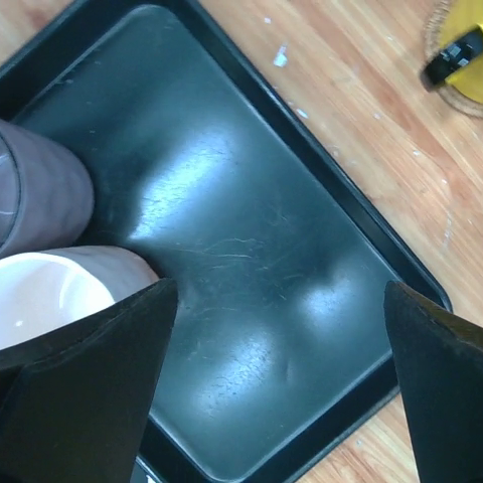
<question>which way should the gripper go, right or left, to give the purple cup more room?
(A) right
(B) left</question>
<answer>(A)</answer>
<question>Which horizontal direction in the frame leads the black tray @ (x=216, y=186) to the purple cup?
(A) left
(B) right</question>
<answer>(A)</answer>
<question>Does pushing the gripper 2.2 inches ahead make its fingertips overshoot the black tray @ (x=216, y=186)?
(A) Yes
(B) No</question>
<answer>(B)</answer>
